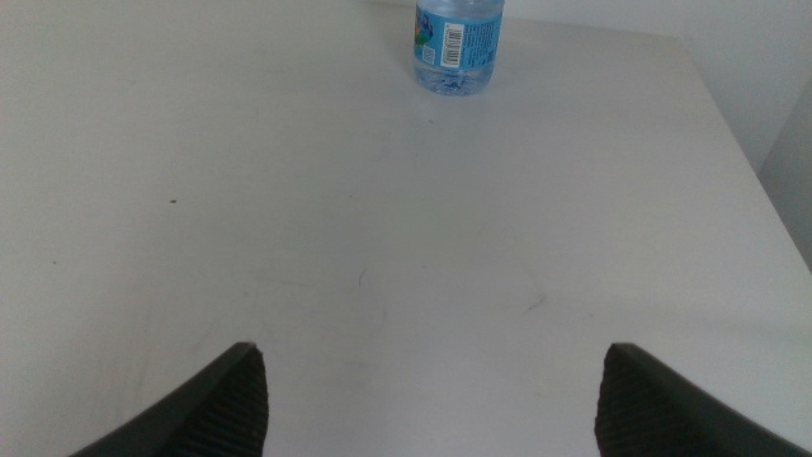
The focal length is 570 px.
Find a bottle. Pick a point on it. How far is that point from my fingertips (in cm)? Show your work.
Where the fingertips would meet: pixel (438, 381), depth ≈ 11.9 cm
Bottle: pixel (458, 24), depth ≈ 43.4 cm
Ahead = object depth - fingertip depth = 43.4 - 11.9 = 31.5 cm
Right of the fingertips ≈ 3.3 cm
Down from the fingertips ≈ -18.5 cm
Total distance = √(ahead² + right² + down²) = √(31.5² + 3.3² + (-18.5)²) = 36.7 cm
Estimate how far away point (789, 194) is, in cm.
60.9
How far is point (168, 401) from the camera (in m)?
0.089
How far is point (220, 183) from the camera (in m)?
0.362
